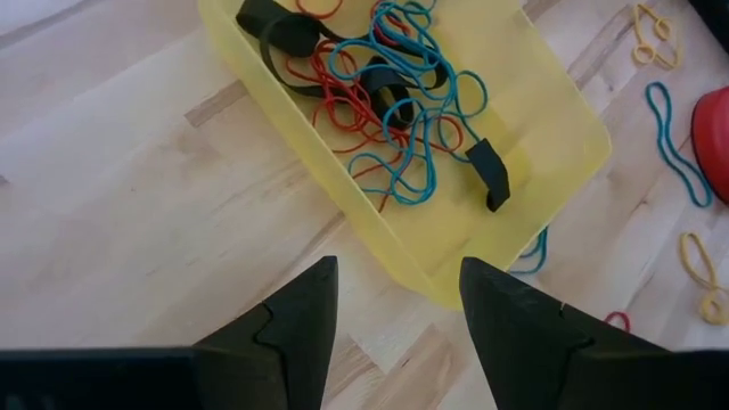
<question>In this picture, how far from the camera is the spot at [519, 285] (centimetres)?</question>
<answer>about 8.4 centimeters</answer>
<question>I need the actual distance from the spot at [489, 308] to the spot at [322, 177], not the on-screen one. Use centimetres.</question>
<answer>about 18.1 centimeters</answer>
<question>Would you say the spot at [489, 308] lies more than 3.6 centimeters from where the camera is?</question>
<answer>yes</answer>
<question>In this picture, how far from the camera is the spot at [673, 190] (centimetres)?</question>
<answer>about 37.6 centimeters</answer>
<question>Would you say the spot at [203, 259] lies more than 10 centimeters from where the camera is?</question>
<answer>yes</answer>
<question>Which is the more distant of the spot at [322, 177] and the spot at [689, 308]?</question>
<answer>the spot at [689, 308]</answer>
